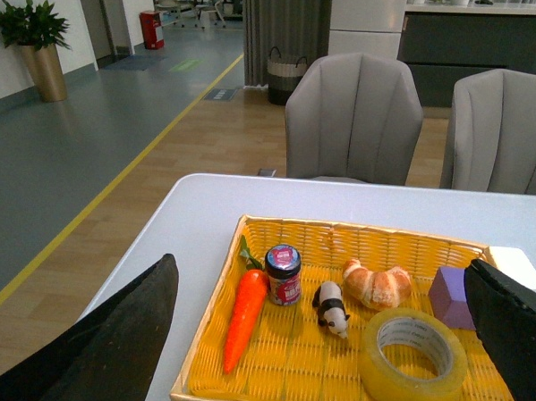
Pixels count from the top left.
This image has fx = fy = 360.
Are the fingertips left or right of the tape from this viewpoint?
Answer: left
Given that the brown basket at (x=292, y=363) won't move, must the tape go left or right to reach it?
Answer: left
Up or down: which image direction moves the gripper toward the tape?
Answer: down
